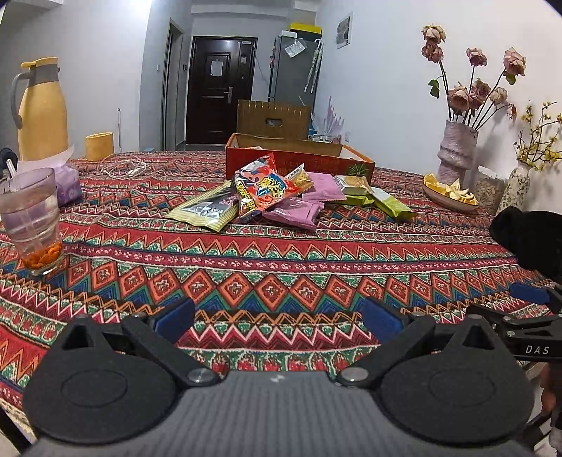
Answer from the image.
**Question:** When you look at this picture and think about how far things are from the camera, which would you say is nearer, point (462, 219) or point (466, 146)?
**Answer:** point (462, 219)

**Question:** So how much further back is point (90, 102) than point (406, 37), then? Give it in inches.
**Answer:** 41.1

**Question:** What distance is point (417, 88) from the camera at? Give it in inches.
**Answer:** 41.6

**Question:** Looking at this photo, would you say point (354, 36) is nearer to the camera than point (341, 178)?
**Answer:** No

